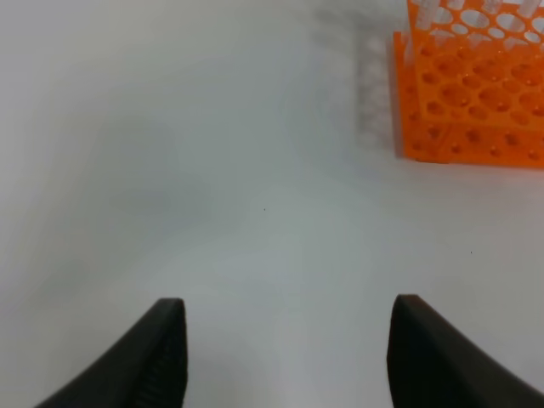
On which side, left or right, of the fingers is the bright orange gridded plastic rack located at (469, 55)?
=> right
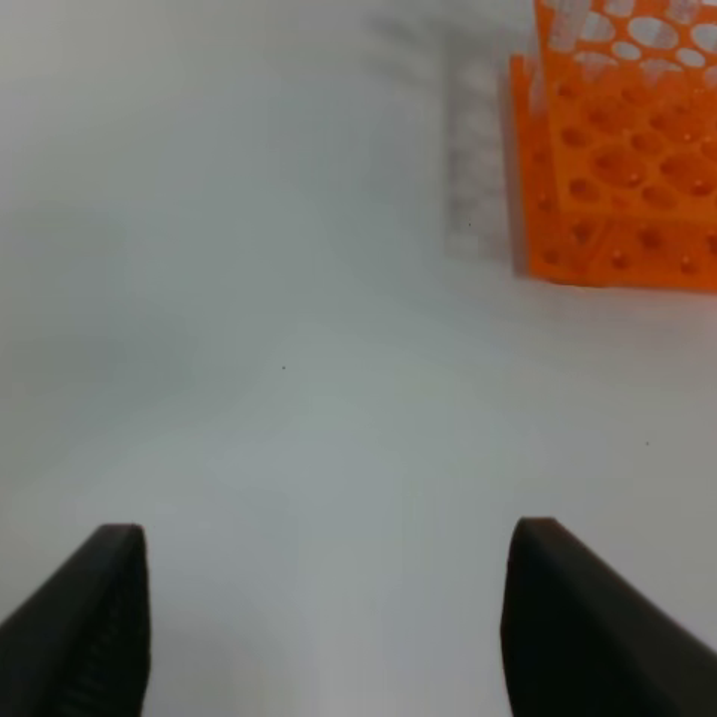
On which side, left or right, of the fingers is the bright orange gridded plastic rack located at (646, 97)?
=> right
